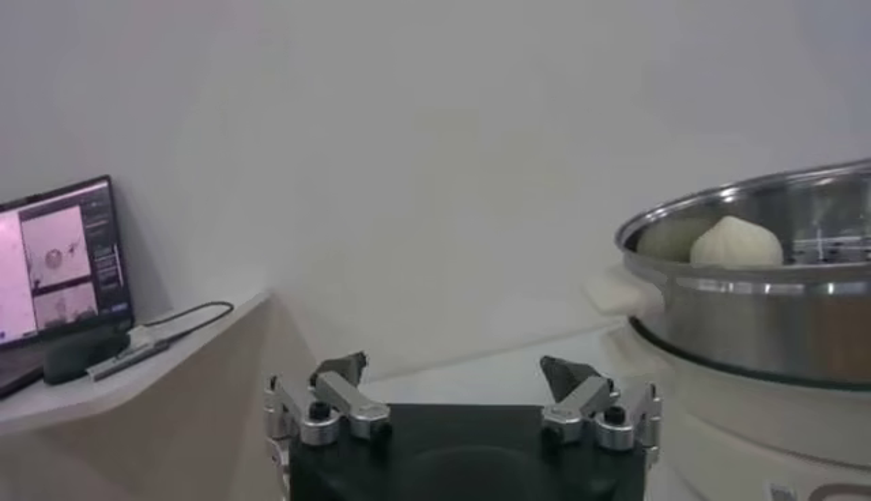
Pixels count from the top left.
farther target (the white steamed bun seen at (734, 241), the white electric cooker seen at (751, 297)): white steamed bun
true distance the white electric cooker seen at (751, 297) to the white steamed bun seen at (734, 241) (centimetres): 19.6
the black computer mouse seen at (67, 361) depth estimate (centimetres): 52.0
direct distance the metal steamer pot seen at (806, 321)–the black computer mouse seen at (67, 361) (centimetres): 69.8
